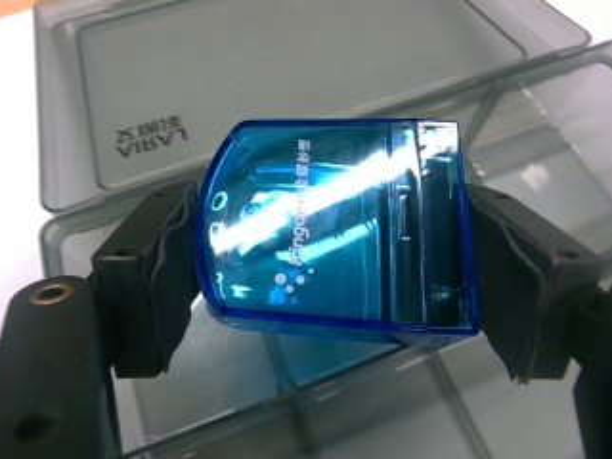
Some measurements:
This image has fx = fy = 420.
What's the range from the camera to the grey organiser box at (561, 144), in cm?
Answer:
around 17.5 cm
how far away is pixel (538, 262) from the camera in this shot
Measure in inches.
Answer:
around 3.0 in
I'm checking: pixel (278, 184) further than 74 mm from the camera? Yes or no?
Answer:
yes
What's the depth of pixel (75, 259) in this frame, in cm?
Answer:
around 15.1 cm
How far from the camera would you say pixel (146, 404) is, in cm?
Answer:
around 13.0 cm
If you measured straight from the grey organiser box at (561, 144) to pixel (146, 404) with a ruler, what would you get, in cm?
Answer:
around 18.8 cm
